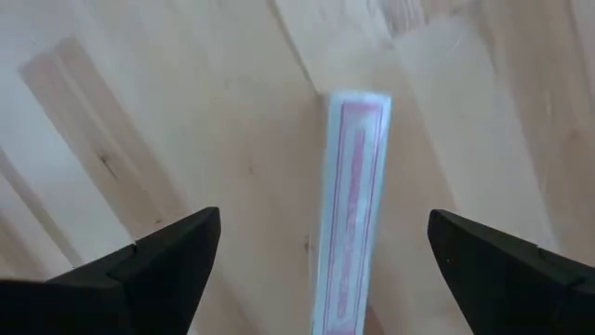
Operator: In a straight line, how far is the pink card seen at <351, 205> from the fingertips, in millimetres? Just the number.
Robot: 14
